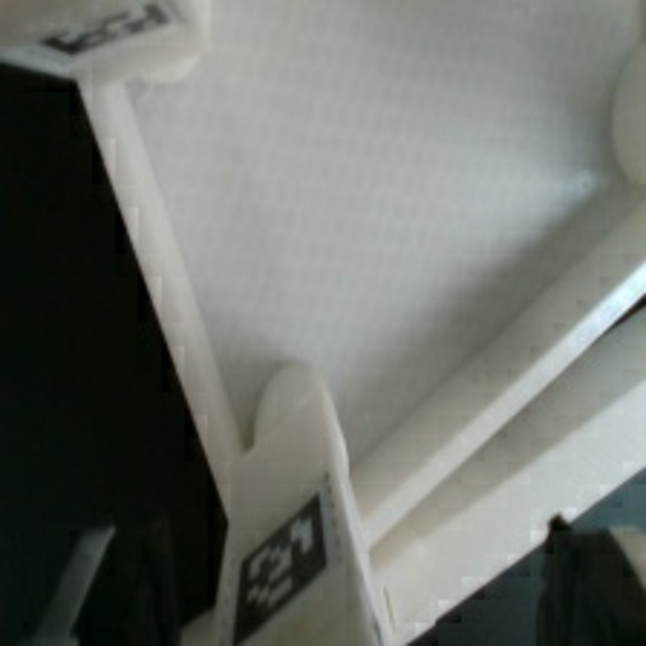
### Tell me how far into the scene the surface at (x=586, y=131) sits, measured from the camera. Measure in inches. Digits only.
7.3

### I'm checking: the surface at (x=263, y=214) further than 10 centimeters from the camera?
yes

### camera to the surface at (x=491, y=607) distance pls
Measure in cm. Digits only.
20.8

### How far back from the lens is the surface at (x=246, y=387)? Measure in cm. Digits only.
17.7

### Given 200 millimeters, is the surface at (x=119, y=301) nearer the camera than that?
yes

